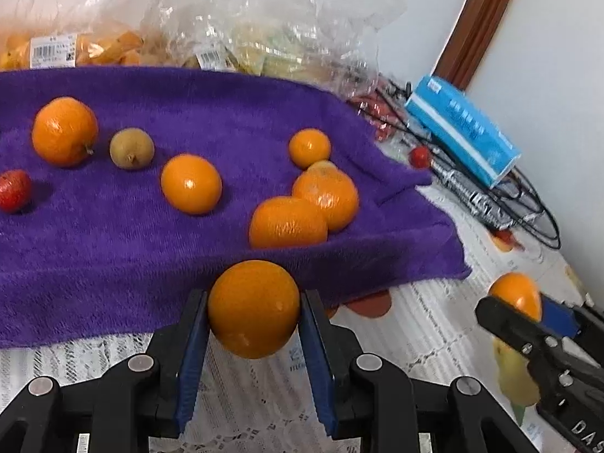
To swap the places of the small red fruit @ 10,187 and the round orange fruit @ 254,299, which way in the image must the small red fruit @ 10,187 move, right or left? Answer in JSON.

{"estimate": "right"}

If both were moved onto an empty tray, which would take up more of its surface, the blue box @ 437,103 or the small red fruit @ 10,187? Answer in JSON.

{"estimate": "the blue box"}

After rotating the photo 90 degrees clockwise, is the small red fruit @ 10,187 higher or lower than the round orange fruit @ 254,299? Answer in JSON.

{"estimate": "higher"}

Compared with the spot now at the image centre, does the purple towel @ 83,235 slip out of the picture earlier or later when the camera turns right? Answer in JSON.

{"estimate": "earlier"}

Calling sorted(objects, key=lambda o: o.y) on pixel coordinates with y pointing down, which is last, the round orange fruit @ 254,299 or the small red fruit @ 10,187? Answer in JSON.

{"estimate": "the round orange fruit"}

Suppose the robot's fingers can barely span the blue box @ 437,103. Would they span the small red fruit @ 10,187? Answer in JSON.

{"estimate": "yes"}

